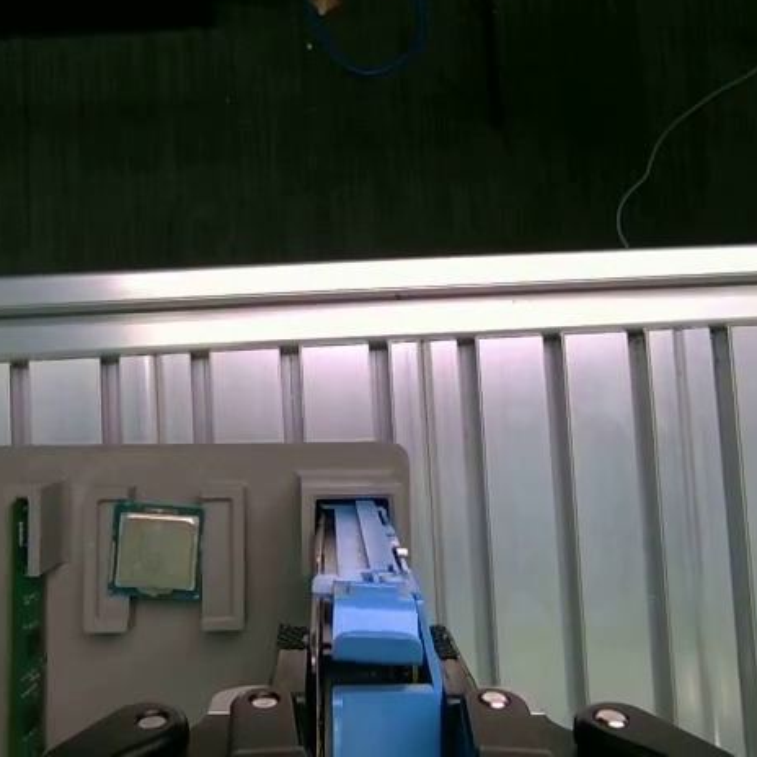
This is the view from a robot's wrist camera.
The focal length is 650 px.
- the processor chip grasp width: 4 cm.
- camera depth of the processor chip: 27 cm.
